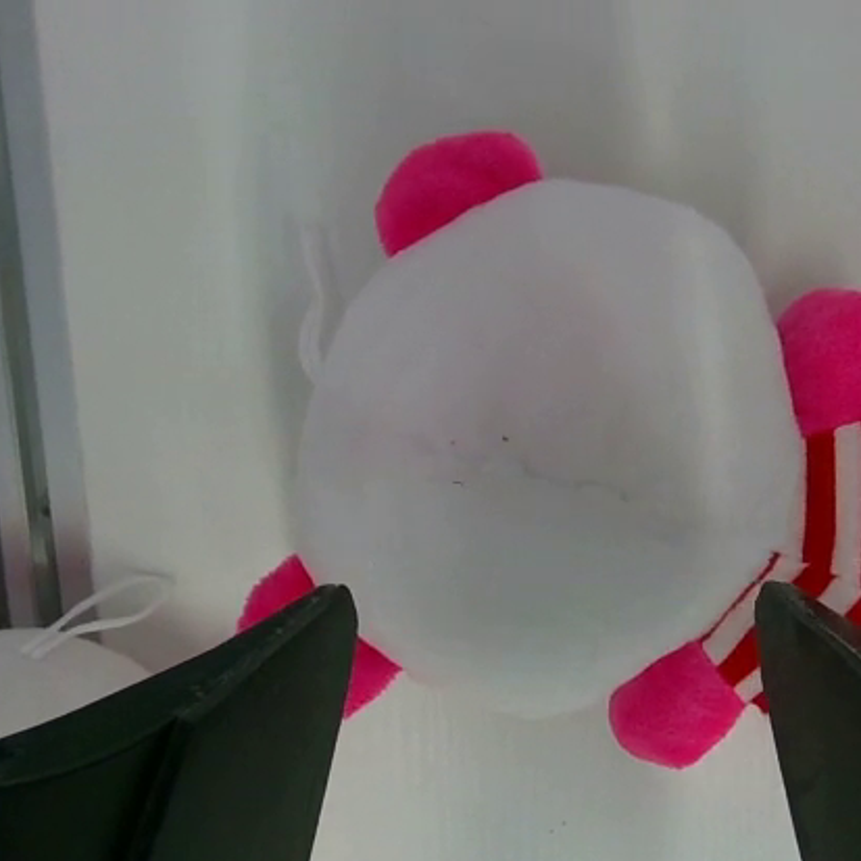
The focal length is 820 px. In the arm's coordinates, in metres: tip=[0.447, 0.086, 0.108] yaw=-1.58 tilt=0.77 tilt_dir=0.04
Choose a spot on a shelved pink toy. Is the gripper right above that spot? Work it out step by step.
Shelved pink toy: pixel (570, 447)
Where the gripper would land: (555, 592)
Error right in the picture ≈ 0.004 m
Error up in the picture ≈ 0.028 m
Picture right, in the arm's axes = (cos(yaw), sin(yaw)) = (cos(-1.58), sin(-1.58)) = (-0.009, -1.000)
Picture up, in the arm's axes = (-sin(yaw), cos(yaw)) = (1.000, -0.009)
Move = error right × picture right + error up × picture up = 0.004 × (-0.009, -1.000) + 0.028 × (1.000, -0.009) = (0.028, -0.004) m
Target = tip + move = (0.447, 0.086) + (0.028, -0.004) = (0.475, 0.082) m
Length of the move = √(0.028² + (-0.004)²) = 0.028 m
Lined up (within 0.02 m)? 0.028 ≥ 0.02, so no
